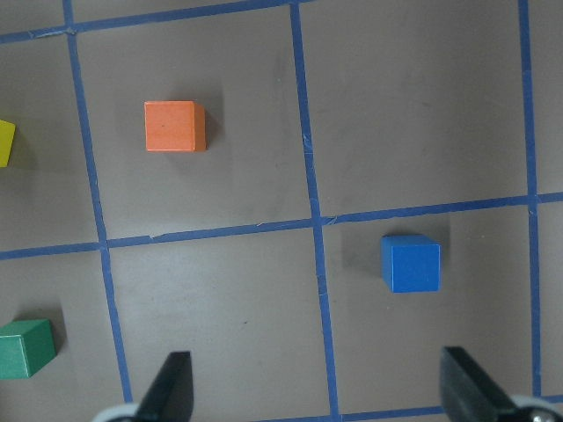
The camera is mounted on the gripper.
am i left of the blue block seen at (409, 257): yes
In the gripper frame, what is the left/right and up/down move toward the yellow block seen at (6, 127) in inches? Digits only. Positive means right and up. [-12.2, 4.6]
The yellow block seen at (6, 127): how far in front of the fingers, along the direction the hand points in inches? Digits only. 11.5
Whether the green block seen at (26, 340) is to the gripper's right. no
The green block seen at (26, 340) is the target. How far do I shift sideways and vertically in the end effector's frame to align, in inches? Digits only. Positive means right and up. [-11.4, -4.4]
